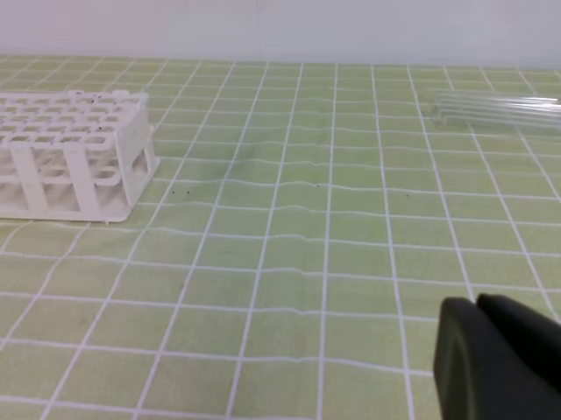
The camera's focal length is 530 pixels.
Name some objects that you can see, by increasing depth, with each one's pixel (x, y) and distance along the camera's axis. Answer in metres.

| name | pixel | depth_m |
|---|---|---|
| white plastic test tube rack | [72, 155] | 0.385 |
| clear plastic tube | [451, 106] | 0.611 |

